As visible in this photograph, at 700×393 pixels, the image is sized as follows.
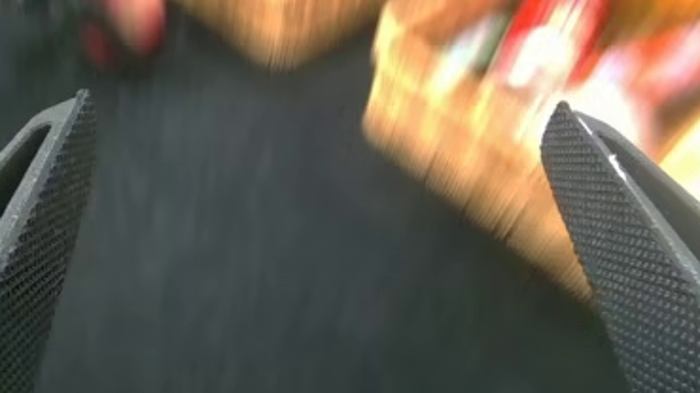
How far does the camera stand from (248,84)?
43.7cm

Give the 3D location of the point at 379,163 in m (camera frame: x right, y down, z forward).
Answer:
(0.017, -0.022, 0.400)

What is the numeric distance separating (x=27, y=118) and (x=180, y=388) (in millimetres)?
228

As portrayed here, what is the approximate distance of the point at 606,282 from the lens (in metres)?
0.111

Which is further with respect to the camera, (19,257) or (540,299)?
(540,299)

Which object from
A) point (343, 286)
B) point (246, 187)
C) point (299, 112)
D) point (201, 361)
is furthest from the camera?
point (299, 112)

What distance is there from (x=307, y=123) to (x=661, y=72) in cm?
22.0

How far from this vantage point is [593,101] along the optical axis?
0.362m

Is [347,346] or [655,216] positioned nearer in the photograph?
[655,216]

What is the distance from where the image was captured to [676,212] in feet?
0.335

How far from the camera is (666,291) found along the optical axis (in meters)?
0.094

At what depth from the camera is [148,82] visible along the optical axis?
0.431m

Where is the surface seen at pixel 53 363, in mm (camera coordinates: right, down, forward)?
(-153, 86, 306)

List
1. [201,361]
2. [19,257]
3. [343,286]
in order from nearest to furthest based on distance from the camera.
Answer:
[19,257] < [201,361] < [343,286]

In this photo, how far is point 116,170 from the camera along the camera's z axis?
38.2cm

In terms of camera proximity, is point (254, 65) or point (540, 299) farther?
point (254, 65)

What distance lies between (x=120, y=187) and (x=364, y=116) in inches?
6.66

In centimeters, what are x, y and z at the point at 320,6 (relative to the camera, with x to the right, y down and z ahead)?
(-2.3, -14.4, 45.6)

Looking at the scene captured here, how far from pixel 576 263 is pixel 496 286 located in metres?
0.050

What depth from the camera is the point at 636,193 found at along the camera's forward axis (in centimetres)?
10.3

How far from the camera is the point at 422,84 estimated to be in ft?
1.212

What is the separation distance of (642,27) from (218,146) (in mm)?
320

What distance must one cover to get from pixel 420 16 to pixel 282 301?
0.205 meters
